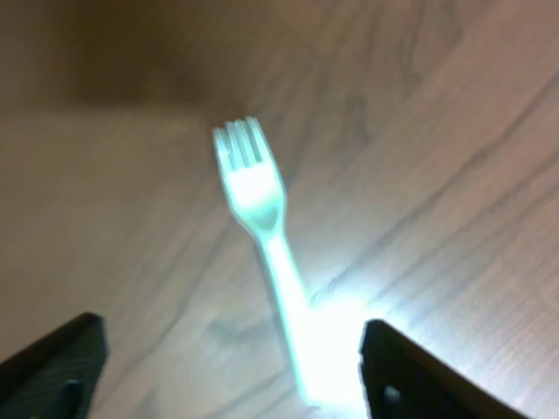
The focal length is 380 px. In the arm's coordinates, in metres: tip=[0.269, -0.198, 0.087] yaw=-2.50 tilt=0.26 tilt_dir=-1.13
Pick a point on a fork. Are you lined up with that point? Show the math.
Fork: at (250, 176)
Spot straight below the gripper: (221, 241)
Gap right in the image ~ 0.014 m
Gap up in the image ~ 0.034 m
Image right, in the arm's axes = (cos(yaw), sin(yaw)) = (cos(-2.50), sin(-2.50)) = (-0.801, -0.598)
Image up, in the arm's axes = (-sin(yaw), cos(yaw)) = (0.598, -0.801)
Move = gap right * image right + gap up * image up = 0.014 * (-0.801, -0.598) + 0.034 * (0.598, -0.801) = (0.009, -0.036) m
New position = tip + move = (0.269, -0.198) + (0.009, -0.036) = (0.278, -0.234) m
Length of the move = sqrt(0.009**2 + (-0.036)**2) = 0.037 m
Lined up (within 0.02 m)? 0.037 >= 0.02, so no
